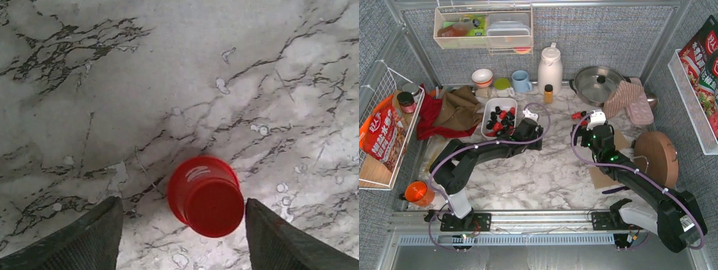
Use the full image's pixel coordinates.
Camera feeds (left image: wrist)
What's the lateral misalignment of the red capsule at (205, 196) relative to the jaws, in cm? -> right: 1.4 centimeters
